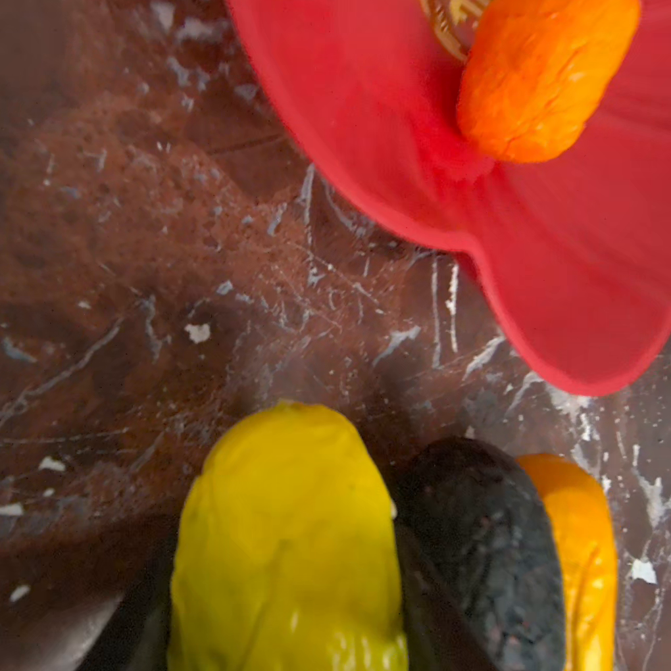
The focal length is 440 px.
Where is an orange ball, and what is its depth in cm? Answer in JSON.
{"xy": [554, 36], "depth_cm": 11.4}
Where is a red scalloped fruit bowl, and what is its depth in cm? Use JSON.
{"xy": [611, 239], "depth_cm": 15.7}
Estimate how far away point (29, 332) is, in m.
0.10
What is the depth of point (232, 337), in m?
0.12
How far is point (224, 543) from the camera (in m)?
0.07
